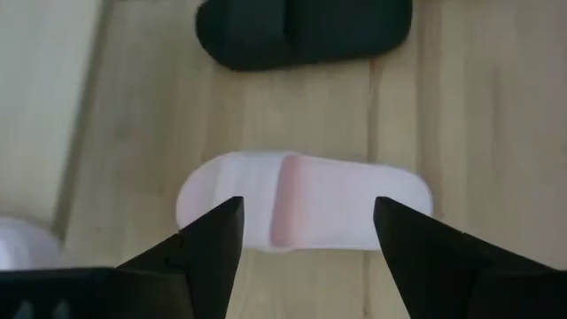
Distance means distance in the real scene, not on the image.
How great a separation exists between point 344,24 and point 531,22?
179 millimetres

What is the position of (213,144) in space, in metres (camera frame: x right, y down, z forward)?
(-0.084, -0.020, 0.336)

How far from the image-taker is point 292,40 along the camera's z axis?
0.29 metres

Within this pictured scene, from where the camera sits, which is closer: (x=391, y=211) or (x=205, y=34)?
(x=391, y=211)

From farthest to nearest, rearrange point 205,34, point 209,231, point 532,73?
point 205,34 → point 532,73 → point 209,231

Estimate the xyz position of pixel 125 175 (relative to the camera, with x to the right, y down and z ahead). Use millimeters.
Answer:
(-202, 16, 358)

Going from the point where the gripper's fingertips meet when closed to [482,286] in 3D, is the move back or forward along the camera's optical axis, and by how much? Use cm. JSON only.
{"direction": "back", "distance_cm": 5.3}

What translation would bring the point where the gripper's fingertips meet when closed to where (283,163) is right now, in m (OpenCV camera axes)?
(-0.013, -0.018, 0.168)

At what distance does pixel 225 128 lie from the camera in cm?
33.6

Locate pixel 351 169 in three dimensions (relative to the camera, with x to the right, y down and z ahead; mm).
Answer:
(62, 7, 270)

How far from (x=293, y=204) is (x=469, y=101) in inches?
7.86

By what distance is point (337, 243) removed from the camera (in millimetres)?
256

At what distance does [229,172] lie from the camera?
11.39 inches

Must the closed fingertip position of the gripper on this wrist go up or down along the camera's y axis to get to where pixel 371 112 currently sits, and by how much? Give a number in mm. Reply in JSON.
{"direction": "up", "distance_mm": 71}

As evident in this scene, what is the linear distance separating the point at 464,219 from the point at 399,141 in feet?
0.31

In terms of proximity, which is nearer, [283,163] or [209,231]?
[209,231]

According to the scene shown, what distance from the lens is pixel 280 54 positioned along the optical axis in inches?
11.92

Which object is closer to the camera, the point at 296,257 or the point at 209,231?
the point at 209,231

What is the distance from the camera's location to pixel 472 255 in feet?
0.21

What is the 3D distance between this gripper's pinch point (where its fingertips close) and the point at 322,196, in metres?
0.16

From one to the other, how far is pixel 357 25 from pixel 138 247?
0.35m

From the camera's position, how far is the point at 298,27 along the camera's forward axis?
295mm

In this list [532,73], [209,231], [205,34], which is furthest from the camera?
[205,34]

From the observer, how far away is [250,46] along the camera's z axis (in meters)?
0.30

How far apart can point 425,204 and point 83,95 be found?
1.457 feet

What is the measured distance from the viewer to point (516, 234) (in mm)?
253

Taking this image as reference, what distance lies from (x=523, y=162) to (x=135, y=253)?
16.53 inches
